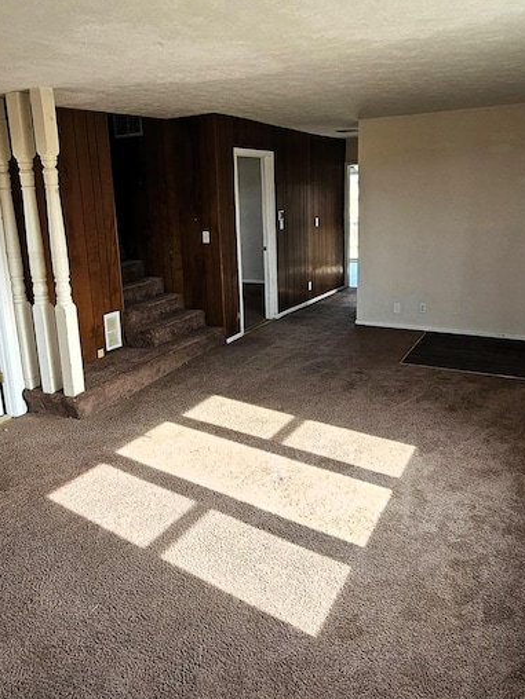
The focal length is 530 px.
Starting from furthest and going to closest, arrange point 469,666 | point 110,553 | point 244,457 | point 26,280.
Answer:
point 26,280, point 244,457, point 110,553, point 469,666

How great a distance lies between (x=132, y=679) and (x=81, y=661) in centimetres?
23

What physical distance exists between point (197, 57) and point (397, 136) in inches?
142

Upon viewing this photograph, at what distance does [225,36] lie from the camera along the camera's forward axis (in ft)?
8.49

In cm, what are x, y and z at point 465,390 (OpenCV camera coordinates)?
(174, 34, 462)

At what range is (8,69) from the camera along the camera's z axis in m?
3.08

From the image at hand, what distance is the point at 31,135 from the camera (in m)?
3.89

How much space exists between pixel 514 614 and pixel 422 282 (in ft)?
14.9

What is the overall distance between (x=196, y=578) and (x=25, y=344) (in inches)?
110

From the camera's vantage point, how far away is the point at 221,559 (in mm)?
2633

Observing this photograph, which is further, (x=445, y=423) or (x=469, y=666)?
(x=445, y=423)

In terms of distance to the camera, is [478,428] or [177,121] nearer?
[478,428]

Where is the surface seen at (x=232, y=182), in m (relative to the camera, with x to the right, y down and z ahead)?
(-0.35, -1.91, 5.88)

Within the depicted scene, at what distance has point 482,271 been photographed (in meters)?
5.91

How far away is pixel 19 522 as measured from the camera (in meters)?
2.99

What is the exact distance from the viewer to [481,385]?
470 centimetres

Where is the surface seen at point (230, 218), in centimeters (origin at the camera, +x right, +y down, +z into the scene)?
(-36, -151, 594)

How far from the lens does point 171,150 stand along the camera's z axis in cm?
578

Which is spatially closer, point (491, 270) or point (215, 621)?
point (215, 621)

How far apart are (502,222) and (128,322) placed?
162 inches

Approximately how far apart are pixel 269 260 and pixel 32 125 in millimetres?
3624

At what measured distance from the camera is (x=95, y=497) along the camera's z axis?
319 cm

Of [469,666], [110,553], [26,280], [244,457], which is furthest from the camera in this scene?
[26,280]
